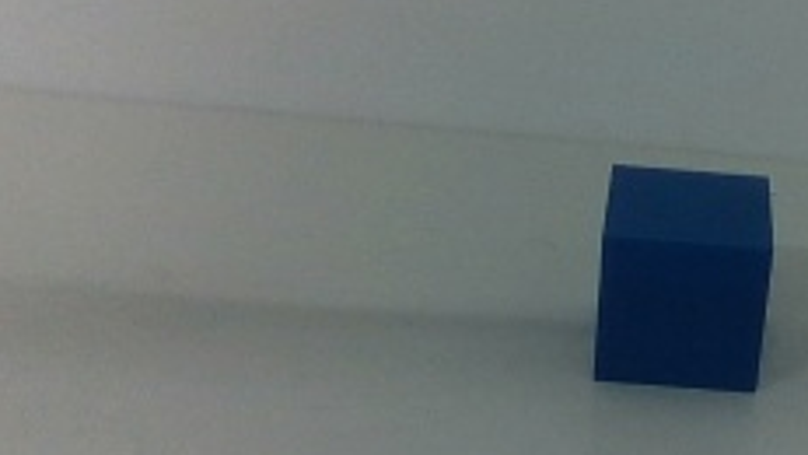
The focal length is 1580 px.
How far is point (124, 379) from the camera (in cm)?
47.0
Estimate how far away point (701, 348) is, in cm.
48.1
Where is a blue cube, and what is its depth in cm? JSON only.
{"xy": [690, 218], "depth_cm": 47.6}
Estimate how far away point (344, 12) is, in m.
0.62
